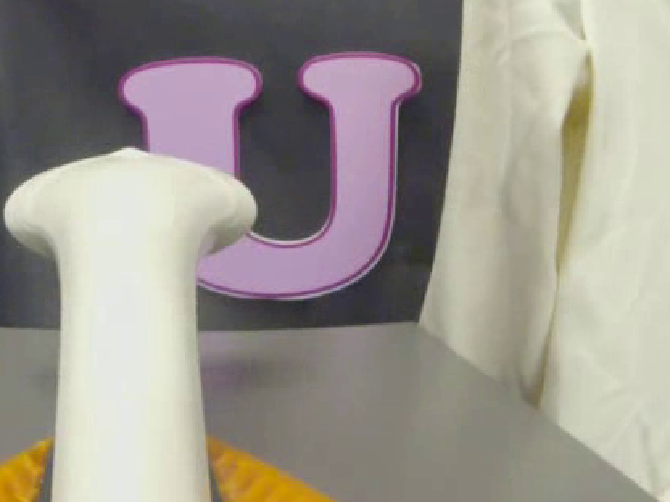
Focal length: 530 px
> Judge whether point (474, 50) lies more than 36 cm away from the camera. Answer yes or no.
no
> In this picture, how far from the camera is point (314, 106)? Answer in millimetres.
549 mm
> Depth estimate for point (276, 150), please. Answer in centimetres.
55.9 cm
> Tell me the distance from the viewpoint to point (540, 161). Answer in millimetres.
240 mm
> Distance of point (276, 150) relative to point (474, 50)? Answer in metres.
0.316 m
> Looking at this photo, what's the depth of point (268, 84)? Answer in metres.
0.536 m
